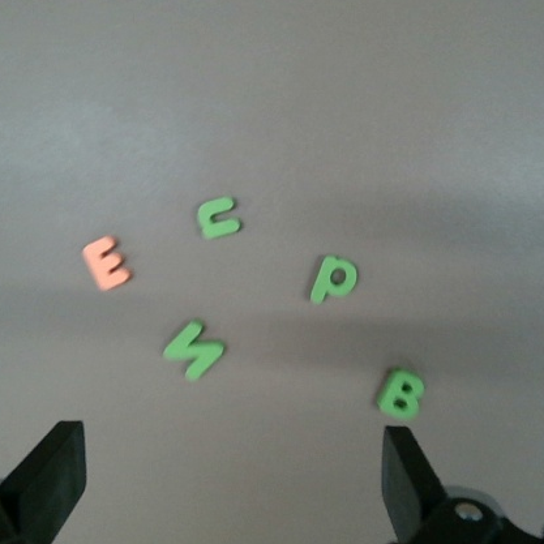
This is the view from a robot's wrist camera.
### How far is the chunky green foam S-like letter seen at (185, 347) beyond where the jaws currently end, along the gripper axis?
about 0.177 m

### How far is the small green letter seen at (333, 265) beyond where the jaws currently end, along the gripper axis?
about 0.171 m

### need the TCP aimed at the small green letter seen at (333, 265), camera frame up or down?
up

